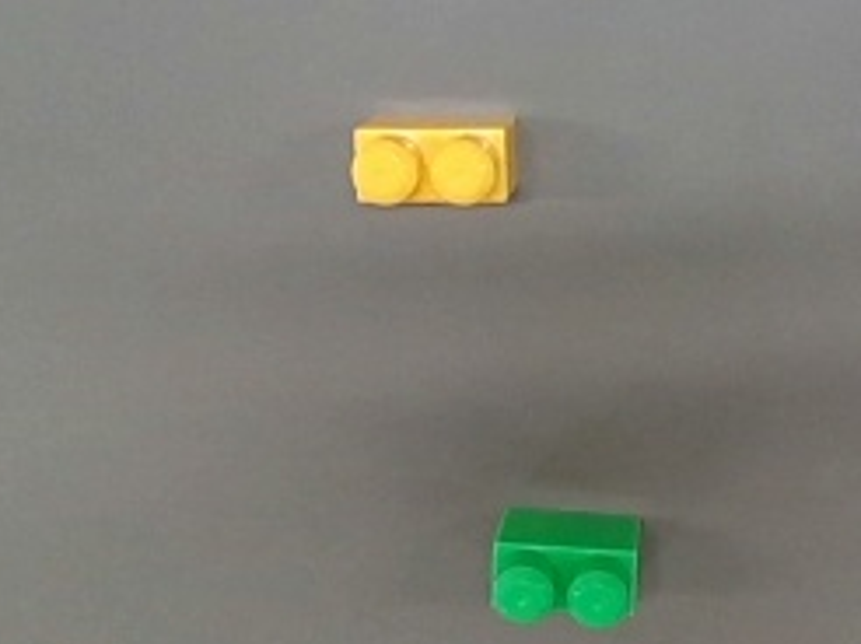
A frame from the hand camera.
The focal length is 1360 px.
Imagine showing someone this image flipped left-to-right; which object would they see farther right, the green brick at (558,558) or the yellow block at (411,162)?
The yellow block
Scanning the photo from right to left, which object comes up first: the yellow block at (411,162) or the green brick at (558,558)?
The green brick
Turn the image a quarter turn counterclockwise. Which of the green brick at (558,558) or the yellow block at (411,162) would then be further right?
The green brick
